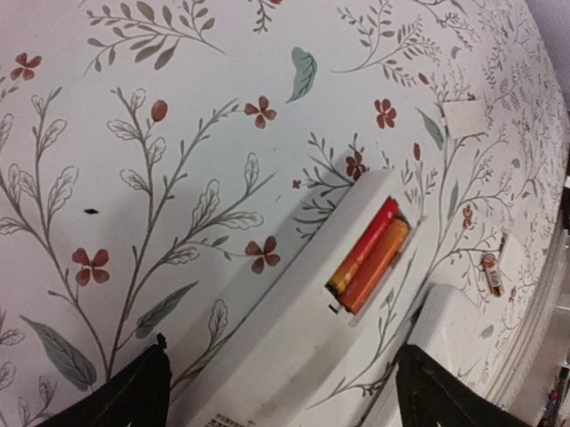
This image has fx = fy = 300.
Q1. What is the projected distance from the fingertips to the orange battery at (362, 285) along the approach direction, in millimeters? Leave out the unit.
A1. 24

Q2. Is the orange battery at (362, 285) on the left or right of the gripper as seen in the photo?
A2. right

